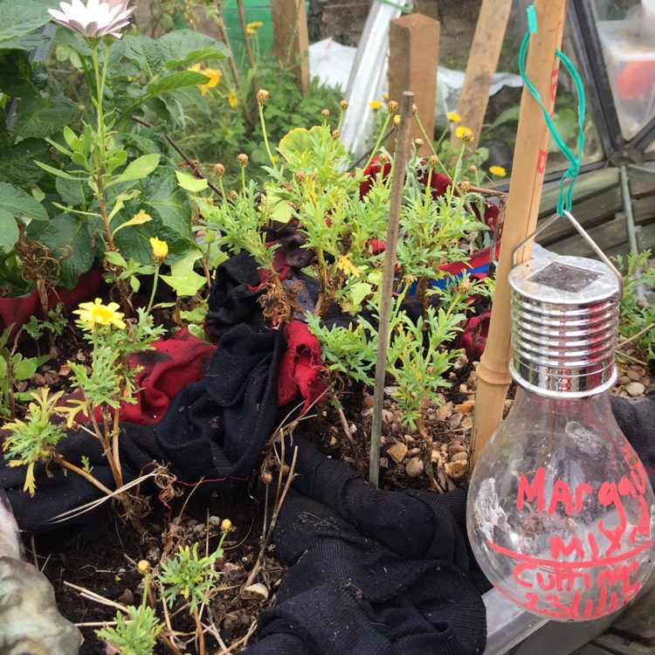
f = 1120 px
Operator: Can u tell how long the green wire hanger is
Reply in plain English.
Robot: Estimated 11.4cm.
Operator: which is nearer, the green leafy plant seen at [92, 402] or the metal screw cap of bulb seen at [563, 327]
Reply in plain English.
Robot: Should be the metal screw cap of bulb.
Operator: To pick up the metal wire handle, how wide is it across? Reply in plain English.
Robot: Roughly 5.4cm.
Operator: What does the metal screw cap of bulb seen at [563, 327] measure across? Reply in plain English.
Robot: Roughly 5.7cm.
